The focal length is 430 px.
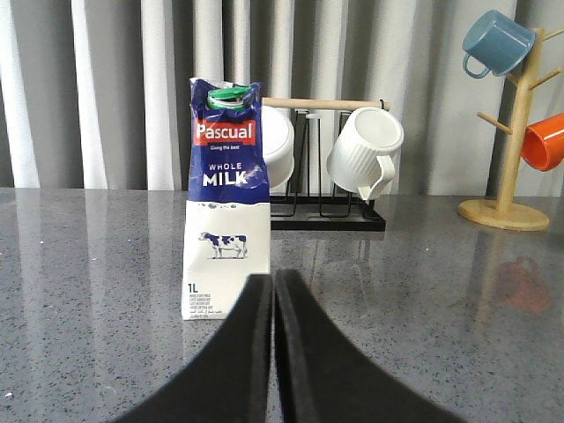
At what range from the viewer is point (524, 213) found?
69.3 centimetres

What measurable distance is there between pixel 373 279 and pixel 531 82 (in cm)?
41.2

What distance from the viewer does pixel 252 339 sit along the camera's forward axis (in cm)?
8.1

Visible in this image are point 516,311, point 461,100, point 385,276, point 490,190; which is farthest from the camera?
point 490,190

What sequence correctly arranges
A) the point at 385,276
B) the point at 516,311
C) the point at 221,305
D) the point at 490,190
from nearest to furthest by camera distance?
1. the point at 221,305
2. the point at 516,311
3. the point at 385,276
4. the point at 490,190

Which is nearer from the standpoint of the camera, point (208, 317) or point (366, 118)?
point (208, 317)

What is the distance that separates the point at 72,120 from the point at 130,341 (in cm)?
53.5

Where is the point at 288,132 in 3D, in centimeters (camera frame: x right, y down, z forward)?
(0.8, -7.6, 54.9)

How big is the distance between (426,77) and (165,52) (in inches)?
18.56

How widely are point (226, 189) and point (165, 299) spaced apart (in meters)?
0.145

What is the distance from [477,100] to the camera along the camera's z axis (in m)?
0.789

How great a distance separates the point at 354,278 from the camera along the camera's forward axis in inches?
18.80

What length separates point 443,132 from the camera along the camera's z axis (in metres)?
0.813

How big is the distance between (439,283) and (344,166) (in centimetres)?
19.6

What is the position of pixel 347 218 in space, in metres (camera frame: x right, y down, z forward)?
(0.098, 0.040, 0.648)

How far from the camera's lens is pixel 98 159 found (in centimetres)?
74.3

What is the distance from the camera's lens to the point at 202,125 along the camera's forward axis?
0.324m

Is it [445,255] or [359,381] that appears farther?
[445,255]

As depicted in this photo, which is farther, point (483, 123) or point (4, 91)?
point (483, 123)

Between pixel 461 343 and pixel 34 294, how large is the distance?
392 mm

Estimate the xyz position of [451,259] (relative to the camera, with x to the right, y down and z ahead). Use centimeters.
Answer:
(20.8, 8.3, 53.5)

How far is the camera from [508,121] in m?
0.806

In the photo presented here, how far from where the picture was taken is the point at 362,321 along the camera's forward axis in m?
0.395
